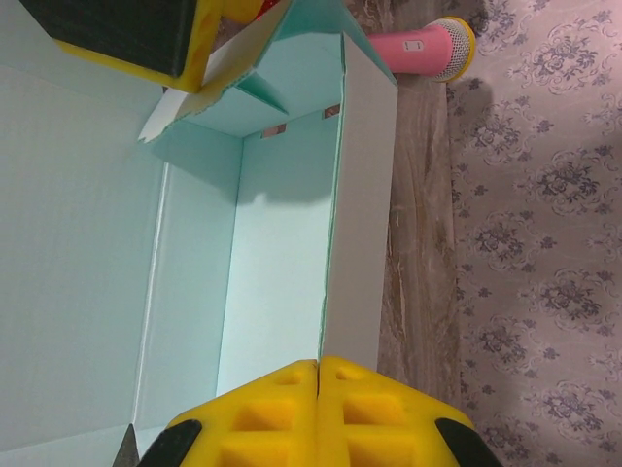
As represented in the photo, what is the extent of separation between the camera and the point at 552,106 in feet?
1.190

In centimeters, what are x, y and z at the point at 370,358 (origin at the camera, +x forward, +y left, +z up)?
(12.3, -1.9, -4.0)

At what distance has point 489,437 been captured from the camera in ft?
1.467

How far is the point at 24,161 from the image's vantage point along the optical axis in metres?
0.140

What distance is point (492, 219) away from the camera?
0.416 m

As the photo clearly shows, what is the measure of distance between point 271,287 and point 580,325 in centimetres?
35.2

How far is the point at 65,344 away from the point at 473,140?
414 mm

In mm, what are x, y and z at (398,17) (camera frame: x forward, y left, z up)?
(329, -76, 189)

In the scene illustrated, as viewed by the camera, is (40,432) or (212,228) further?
(212,228)

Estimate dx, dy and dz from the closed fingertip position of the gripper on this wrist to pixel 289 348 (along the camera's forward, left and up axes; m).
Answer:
(0.063, 0.011, -0.012)

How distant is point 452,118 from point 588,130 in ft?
0.438

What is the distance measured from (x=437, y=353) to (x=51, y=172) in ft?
1.173

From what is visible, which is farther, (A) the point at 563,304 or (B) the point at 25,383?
(A) the point at 563,304

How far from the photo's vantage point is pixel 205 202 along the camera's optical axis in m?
0.187

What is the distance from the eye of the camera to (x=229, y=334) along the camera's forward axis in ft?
0.612

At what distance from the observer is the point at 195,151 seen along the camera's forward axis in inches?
7.20

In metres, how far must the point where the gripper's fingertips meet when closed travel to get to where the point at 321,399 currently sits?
0.023

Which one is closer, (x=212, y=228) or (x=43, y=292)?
(x=43, y=292)

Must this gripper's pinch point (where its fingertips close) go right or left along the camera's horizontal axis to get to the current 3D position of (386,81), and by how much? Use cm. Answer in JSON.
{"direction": "right", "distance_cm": 2.3}

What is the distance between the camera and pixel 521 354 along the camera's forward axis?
412mm

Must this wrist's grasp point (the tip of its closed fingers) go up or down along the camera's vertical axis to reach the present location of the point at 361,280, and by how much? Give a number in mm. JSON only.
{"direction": "up", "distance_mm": 21}

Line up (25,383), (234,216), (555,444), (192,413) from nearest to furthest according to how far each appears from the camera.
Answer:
(192,413), (25,383), (234,216), (555,444)

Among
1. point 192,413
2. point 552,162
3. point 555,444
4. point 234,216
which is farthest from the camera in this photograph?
point 555,444

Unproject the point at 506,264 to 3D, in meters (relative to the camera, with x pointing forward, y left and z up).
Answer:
(0.411, -0.212, -0.033)

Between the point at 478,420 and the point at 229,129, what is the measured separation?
0.453 metres

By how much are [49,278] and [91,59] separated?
8.9cm

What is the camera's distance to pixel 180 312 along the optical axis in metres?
0.180
